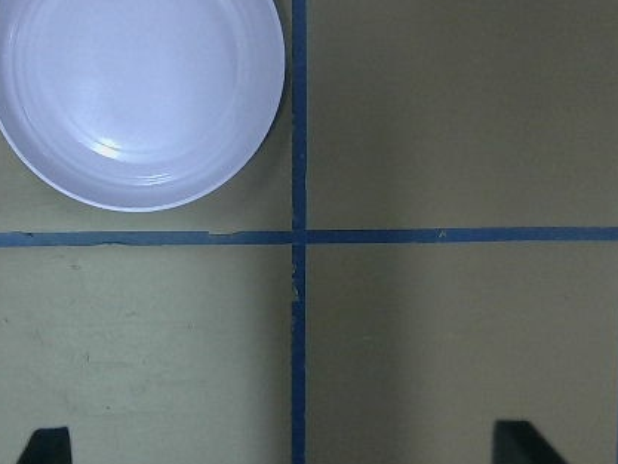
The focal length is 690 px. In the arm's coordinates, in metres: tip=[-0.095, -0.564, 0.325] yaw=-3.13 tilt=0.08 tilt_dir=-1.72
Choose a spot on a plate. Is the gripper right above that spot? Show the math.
Plate: at (134, 34)
Going straight down, the gripper lands at: (240, 255)
Error right in the picture ≈ -0.071 m
Error up in the picture ≈ 0.157 m
Picture right, in the arm's axes = (cos(yaw), sin(yaw)) = (cos(-3.13), sin(-3.13)) = (-1.000, -0.012)
Picture up, in the arm's axes = (-sin(yaw), cos(yaw)) = (0.012, -1.000)
Move = error right × picture right + error up × picture up = -0.071 × (-1.000, -0.012) + 0.157 × (0.012, -1.000) = (0.073, -0.156) m
Target = tip + move = (-0.095, -0.564) + (0.073, -0.156) = (-0.022, -0.720) m
Length of the move = √(0.073² + (-0.156)²) = 0.172 m
Lined up (within 0.02 m)? 0.172 ≥ 0.02, so no
